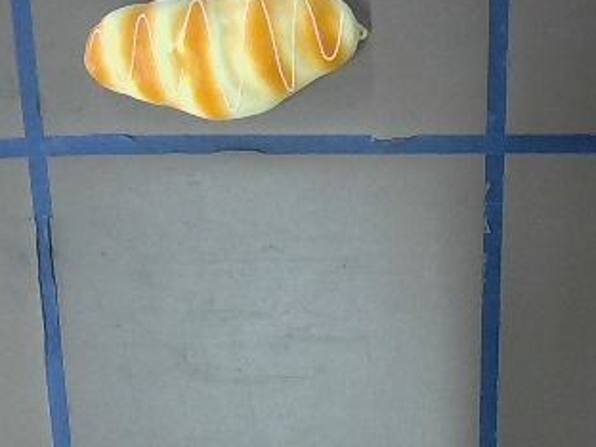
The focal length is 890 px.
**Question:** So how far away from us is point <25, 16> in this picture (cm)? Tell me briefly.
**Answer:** Its depth is about 47.7 cm.

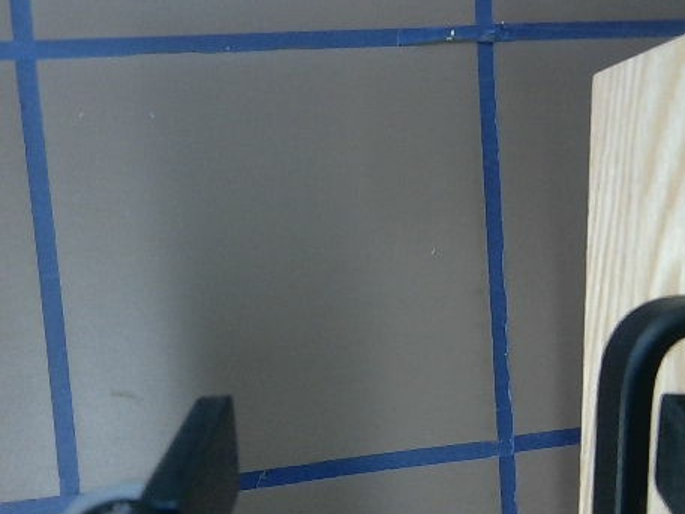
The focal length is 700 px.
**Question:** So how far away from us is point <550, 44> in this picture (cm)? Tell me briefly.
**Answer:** Its depth is about 38.3 cm.

